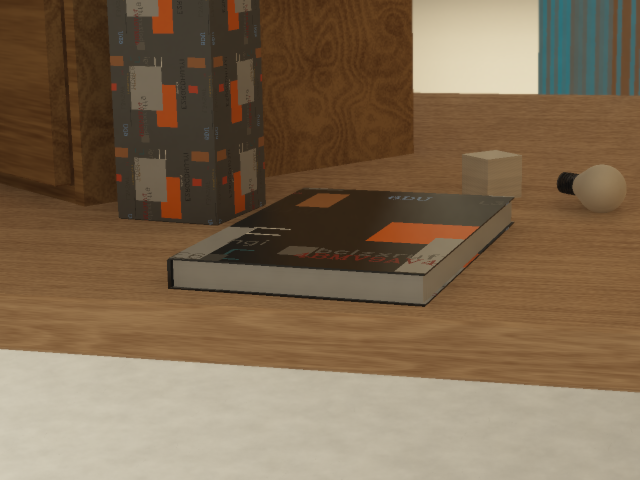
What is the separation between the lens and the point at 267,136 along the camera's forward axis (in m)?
1.067

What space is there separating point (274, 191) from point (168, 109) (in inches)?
5.32

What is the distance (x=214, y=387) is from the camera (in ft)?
9.309

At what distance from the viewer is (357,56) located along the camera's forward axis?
1108mm

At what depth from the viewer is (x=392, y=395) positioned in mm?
2767

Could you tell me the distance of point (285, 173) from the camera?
1.082 m

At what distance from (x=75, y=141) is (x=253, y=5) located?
0.498ft

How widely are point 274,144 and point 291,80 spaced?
0.158ft

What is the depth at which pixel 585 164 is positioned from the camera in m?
1.094

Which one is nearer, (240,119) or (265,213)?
(265,213)

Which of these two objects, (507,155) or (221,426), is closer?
(507,155)

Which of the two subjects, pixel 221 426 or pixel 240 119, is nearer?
pixel 240 119

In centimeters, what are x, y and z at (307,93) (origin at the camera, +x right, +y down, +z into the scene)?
(-0.9, -10.8, 108.4)

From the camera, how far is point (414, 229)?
2.656 feet

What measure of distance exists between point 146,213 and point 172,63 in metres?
0.097

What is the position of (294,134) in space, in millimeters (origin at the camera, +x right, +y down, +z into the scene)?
(-19, -77, 1082)

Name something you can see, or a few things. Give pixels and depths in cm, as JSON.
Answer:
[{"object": "book", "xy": [346, 246], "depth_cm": 77.3}]

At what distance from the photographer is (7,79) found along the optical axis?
39.85 inches
